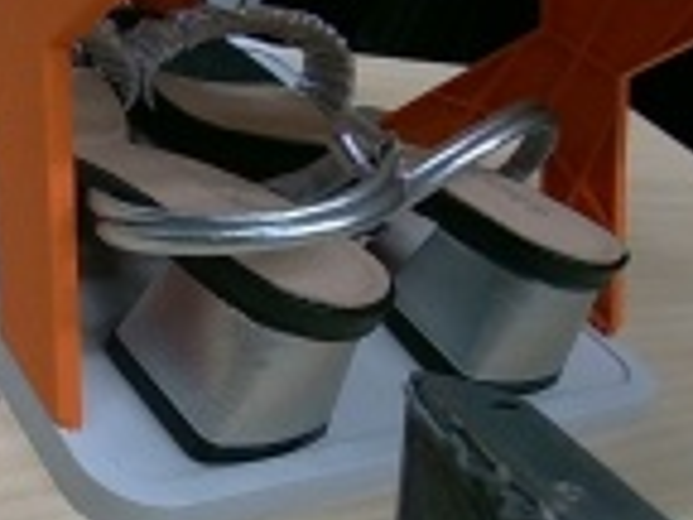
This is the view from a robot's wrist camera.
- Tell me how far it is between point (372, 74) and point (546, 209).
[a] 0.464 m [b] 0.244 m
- b
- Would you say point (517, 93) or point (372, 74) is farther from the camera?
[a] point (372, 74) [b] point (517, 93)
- a
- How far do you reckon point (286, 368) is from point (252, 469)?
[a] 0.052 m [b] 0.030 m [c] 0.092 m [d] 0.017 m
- b
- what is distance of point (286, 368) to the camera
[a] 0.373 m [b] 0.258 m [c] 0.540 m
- b
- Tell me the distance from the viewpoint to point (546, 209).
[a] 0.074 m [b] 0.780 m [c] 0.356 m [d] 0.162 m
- c
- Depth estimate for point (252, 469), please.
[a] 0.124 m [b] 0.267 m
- b
